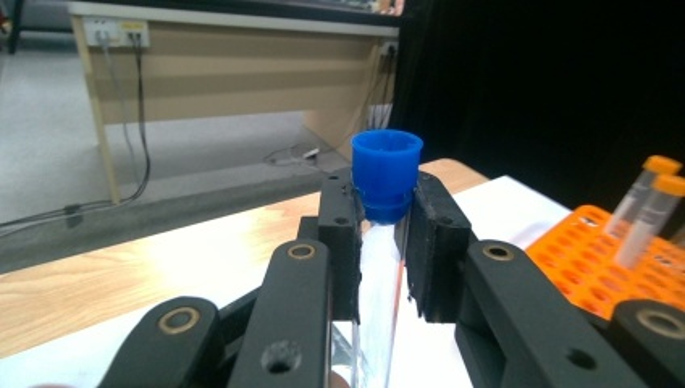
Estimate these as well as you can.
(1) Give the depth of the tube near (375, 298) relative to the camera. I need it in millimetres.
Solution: 103 millimetres
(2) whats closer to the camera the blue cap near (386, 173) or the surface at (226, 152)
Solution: the blue cap near (386, 173)
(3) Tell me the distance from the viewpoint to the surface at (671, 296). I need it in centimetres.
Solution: 28.0 centimetres
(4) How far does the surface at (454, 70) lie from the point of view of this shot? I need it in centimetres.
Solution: 128.6 centimetres
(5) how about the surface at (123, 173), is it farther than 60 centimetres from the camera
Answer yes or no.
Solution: yes
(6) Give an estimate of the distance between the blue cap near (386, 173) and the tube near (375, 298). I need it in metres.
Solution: 0.039 metres
